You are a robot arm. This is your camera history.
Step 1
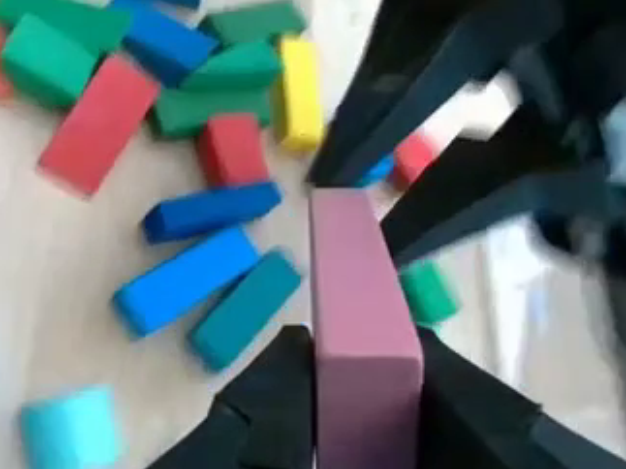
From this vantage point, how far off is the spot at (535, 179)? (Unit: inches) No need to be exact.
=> 8 inches
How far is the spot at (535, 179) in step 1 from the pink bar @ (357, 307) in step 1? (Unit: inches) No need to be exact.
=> 4 inches
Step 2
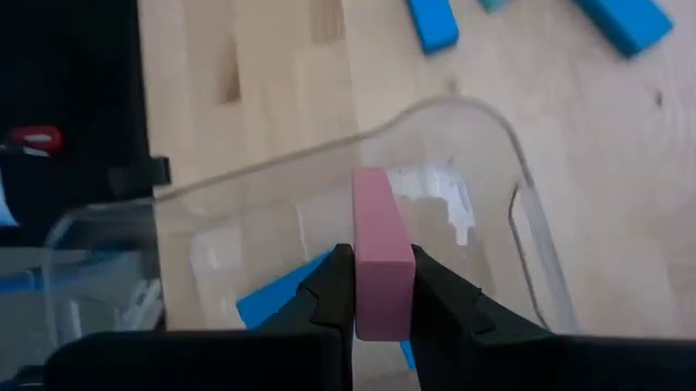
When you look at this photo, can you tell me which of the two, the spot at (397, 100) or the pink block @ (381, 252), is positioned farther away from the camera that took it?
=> the spot at (397, 100)
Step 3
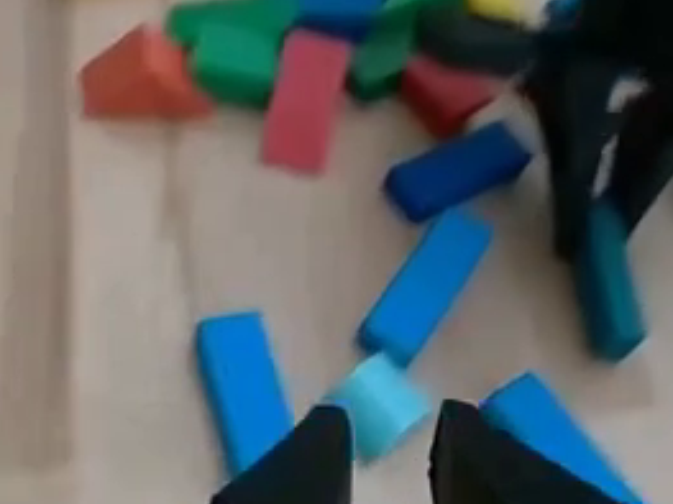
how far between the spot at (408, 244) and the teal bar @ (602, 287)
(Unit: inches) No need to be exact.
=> 3 inches
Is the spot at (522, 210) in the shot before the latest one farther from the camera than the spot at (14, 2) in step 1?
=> no
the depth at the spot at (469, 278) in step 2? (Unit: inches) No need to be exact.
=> 10 inches
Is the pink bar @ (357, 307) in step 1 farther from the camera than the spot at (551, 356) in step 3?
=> no
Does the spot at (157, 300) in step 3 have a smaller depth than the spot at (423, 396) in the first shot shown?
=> no
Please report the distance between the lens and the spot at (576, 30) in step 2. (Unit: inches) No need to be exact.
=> 9 inches
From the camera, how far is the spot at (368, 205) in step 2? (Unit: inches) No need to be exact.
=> 5 inches
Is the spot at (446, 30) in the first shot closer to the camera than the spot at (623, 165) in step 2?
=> yes
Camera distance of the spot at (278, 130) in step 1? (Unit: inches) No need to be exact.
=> 15 inches
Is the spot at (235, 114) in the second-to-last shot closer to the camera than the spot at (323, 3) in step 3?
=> yes
